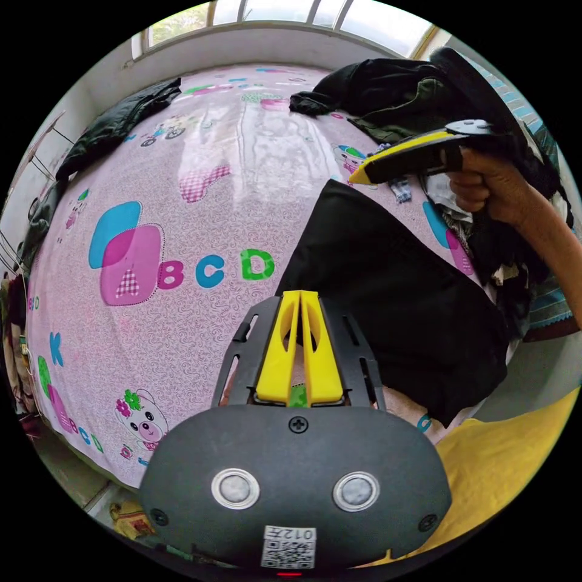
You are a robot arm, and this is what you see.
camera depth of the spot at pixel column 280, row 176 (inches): 11.6
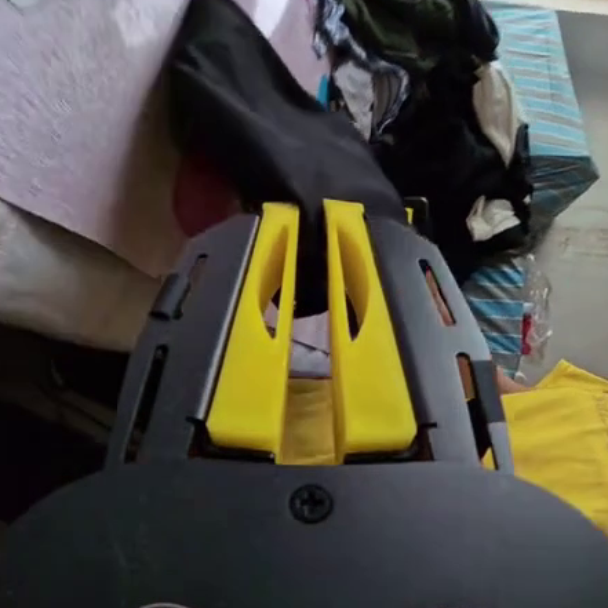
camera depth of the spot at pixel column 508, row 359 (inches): 75.6
